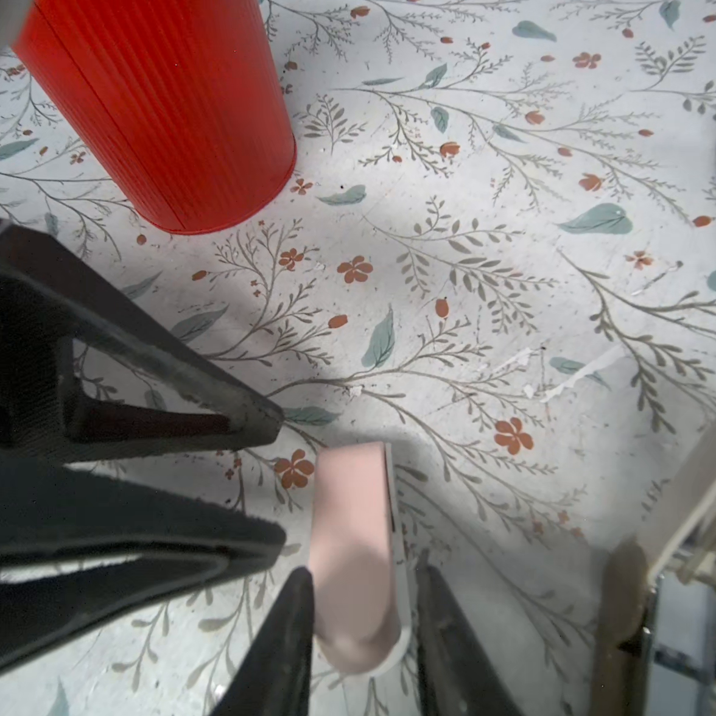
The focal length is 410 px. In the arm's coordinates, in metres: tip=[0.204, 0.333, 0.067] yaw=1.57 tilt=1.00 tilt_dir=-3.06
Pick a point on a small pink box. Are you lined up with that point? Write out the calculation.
Small pink box: at (350, 525)
Going straight down, the gripper lands at: (365, 591)
Error right in the picture ~ -0.005 m
Error up in the picture ~ 0.016 m
Picture right, in the arm's axes = (cos(yaw), sin(yaw)) = (cos(1.57), sin(1.57)) = (0.001, 1.000)
Picture up, in the arm's axes = (-sin(yaw), cos(yaw)) = (-1.000, 0.001)
Move = error right * picture right + error up * picture up = -0.005 * (0.001, 1.000) + 0.016 * (-1.000, 0.001) = (-0.016, -0.005) m
Target = tip + move = (0.204, 0.333) + (-0.016, -0.005) = (0.188, 0.328) m
Length of the move = sqrt((-0.016)**2 + (-0.005)**2) = 0.017 m
Lined up (within 0.02 m)? 0.017 < 0.02, so yes
